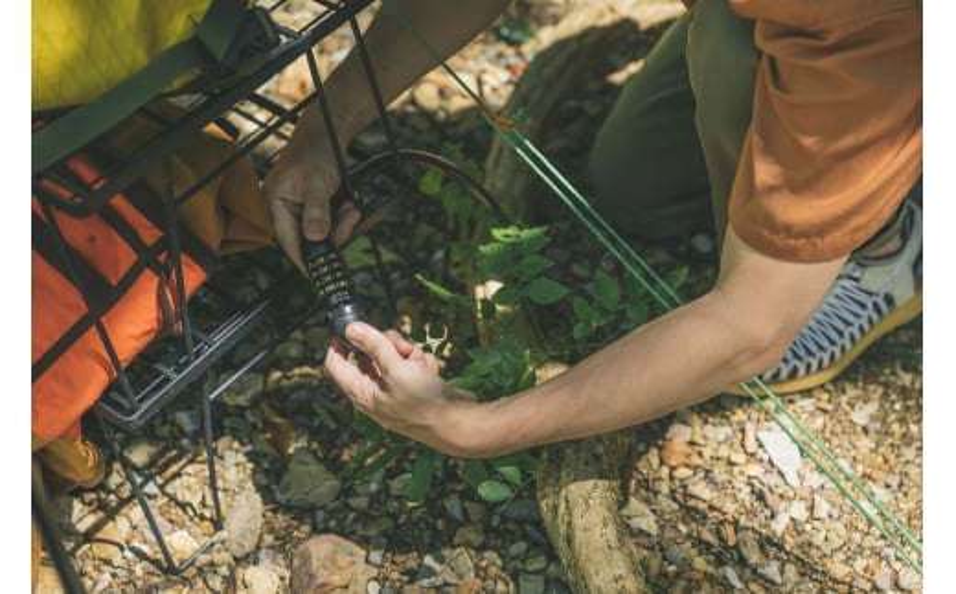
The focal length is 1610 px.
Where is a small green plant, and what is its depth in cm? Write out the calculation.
Position in the image: (506, 335)
Opposite edges: (407, 493), (546, 228)
Apparent size = √((546 - 407)² + (493 - 228)²) = 299 px
True size ≈ 26.5 cm
Depth = focal length × true size / apparent size = 1610 × 26.5 / 299 = 142.7 cm
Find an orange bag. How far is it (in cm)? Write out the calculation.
Position in the image: (102, 291)
Opposite edges: (46, 438), (142, 184)
Apparent size = √((142 - 46)² + (438 - 184)²) = 272 px
True size ≈ 21.2 cm
Depth = focal length × true size / apparent size = 1610 × 21.2 / 272 = 125.5 cm
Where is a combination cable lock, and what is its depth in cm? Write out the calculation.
Position in the image: (333, 285)
Opposite edges: (315, 241), (357, 352)
Apparent size = √((357 - 315)² + (352 - 241)²) = 119 px
True size ≈ 9.9 cm
Depth = focal length × true size / apparent size = 1610 × 9.9 / 119 = 133.9 cm
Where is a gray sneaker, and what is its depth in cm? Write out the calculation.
Position in the image: (855, 311)
Opposite edges: (780, 392), (921, 210)
Apparent size = √((921 - 780)² + (392 - 210)²) = 230 px
True size ≈ 23.1 cm
Depth = focal length × true size / apparent size = 1610 × 23.1 / 230 = 161.7 cm
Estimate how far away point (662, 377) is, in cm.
123.6
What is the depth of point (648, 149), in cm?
166.0
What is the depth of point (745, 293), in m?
1.199
